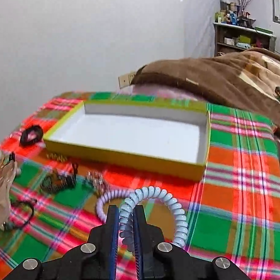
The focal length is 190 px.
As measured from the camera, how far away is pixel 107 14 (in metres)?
0.975

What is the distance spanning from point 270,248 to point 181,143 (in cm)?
21.4

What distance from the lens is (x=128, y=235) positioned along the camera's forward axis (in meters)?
0.110

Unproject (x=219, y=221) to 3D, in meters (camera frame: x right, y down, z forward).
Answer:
(0.097, 0.094, 0.194)

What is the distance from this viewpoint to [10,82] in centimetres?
74.6

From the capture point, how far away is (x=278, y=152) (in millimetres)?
375

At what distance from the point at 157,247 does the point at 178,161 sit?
0.566ft

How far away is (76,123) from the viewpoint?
0.400 m

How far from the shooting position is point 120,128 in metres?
0.365

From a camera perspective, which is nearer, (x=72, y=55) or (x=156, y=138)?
(x=156, y=138)

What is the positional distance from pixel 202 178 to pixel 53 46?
0.983 metres

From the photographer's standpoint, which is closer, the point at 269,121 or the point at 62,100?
the point at 269,121

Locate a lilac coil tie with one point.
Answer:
(102, 201)

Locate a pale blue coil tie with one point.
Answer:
[156, 200]

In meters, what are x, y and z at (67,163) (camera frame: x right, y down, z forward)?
(-0.123, 0.038, 0.298)

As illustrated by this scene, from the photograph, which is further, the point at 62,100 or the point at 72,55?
the point at 72,55

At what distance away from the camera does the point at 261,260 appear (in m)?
0.144

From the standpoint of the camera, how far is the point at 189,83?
0.502 meters

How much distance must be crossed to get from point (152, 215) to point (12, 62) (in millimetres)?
945
